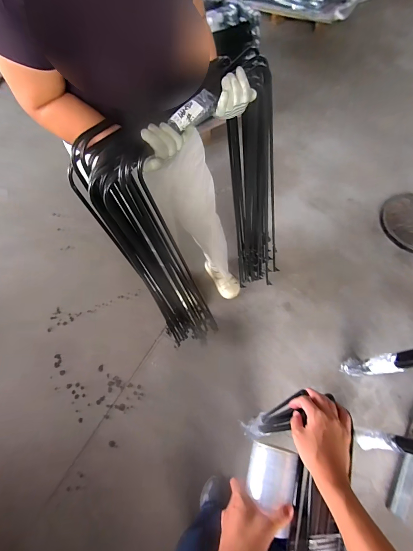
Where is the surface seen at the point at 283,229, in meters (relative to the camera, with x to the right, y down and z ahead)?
(0.447, -0.264, 1.658)

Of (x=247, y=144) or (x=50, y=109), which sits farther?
(x=247, y=144)

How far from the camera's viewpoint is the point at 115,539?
1.085m

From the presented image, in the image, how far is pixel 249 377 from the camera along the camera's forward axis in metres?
1.280

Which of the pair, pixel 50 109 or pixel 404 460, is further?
pixel 404 460

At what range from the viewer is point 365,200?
1684 millimetres

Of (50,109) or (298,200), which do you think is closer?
(50,109)

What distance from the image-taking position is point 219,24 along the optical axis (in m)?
1.691

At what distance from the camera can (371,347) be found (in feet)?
4.363

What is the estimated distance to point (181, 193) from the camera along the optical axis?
951 mm

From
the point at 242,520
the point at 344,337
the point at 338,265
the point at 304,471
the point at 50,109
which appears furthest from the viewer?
the point at 338,265

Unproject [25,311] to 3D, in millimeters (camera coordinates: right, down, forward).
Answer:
(-957, 190, 1518)

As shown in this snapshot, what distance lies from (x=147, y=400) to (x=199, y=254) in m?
0.722

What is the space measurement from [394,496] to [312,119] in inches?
87.94

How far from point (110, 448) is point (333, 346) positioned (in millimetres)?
1077

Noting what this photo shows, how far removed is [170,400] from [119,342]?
381mm

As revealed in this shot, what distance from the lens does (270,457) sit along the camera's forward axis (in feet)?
1.457

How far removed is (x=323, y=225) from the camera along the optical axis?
1.656 meters

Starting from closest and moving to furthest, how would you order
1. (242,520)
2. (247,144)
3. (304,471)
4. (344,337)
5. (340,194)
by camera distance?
(242,520) → (304,471) → (247,144) → (344,337) → (340,194)

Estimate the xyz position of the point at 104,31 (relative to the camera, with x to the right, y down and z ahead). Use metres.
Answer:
(-0.180, -0.432, 0.509)

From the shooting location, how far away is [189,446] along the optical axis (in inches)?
46.04

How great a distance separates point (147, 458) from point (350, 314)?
1144 millimetres

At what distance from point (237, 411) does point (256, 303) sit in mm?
523
